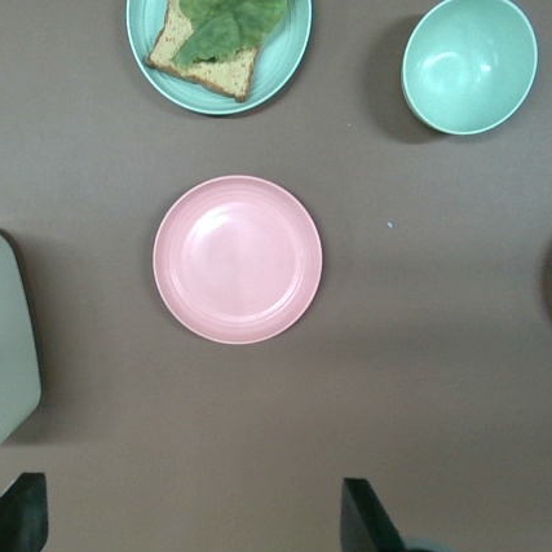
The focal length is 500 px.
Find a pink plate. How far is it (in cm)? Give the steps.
Pixel: (238, 252)
Opposite edges: (154, 259), (321, 259)
Apparent span = 321 - 154 = 167 px
Real span ≈ 19.8 cm
Depth = focal length * real span / apparent span = 500 * 19.8 / 167 = 59.3 cm
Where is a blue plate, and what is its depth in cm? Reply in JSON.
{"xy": [281, 54], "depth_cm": 55.1}
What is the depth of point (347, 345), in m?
0.63
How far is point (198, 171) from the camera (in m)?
0.59
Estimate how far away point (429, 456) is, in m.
0.66
